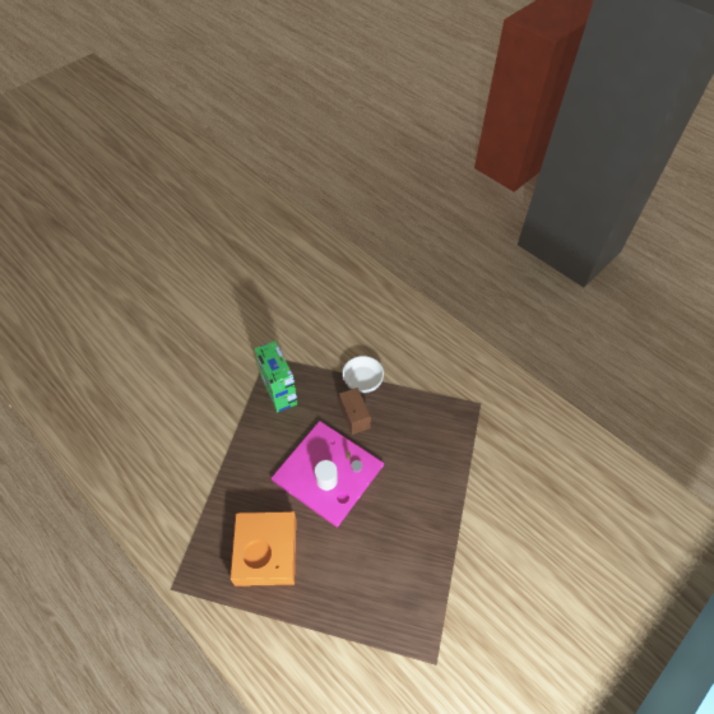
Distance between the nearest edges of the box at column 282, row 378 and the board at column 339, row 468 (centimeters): 6 cm
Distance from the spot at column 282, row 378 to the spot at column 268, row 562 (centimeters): 29 cm
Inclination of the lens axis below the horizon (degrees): 56 deg
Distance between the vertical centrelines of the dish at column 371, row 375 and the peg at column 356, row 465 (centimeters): 18 cm
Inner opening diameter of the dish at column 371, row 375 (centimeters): 7 cm
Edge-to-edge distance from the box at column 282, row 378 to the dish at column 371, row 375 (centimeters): 9 cm
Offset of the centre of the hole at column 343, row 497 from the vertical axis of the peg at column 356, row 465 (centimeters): 6 cm
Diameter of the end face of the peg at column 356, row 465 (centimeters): 2 cm
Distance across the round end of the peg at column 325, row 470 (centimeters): 3 cm
